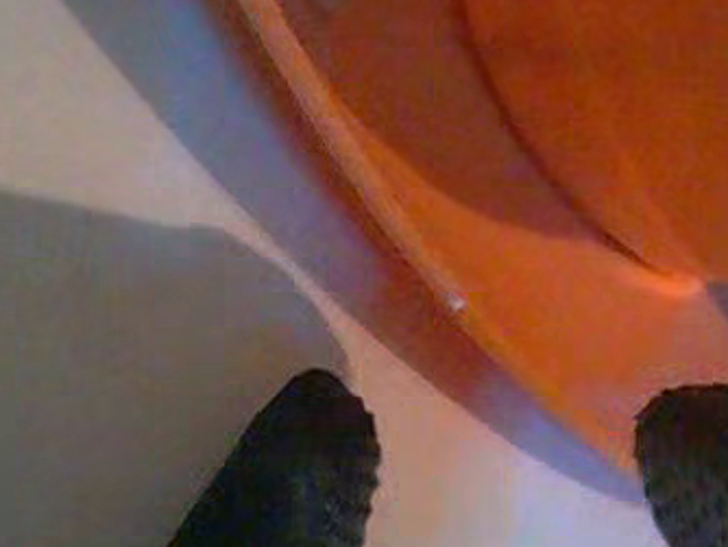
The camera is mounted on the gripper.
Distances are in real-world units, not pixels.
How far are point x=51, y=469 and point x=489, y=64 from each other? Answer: 10.1 centimeters
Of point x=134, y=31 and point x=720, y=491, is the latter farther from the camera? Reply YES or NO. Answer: NO
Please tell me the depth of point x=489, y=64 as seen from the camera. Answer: 15.3 centimeters
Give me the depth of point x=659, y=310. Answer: 16.8 centimeters
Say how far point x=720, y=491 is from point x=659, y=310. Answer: 9.4 centimeters
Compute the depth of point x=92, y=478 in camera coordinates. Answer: 8.6 centimeters
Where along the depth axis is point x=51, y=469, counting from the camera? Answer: 8.4 centimeters
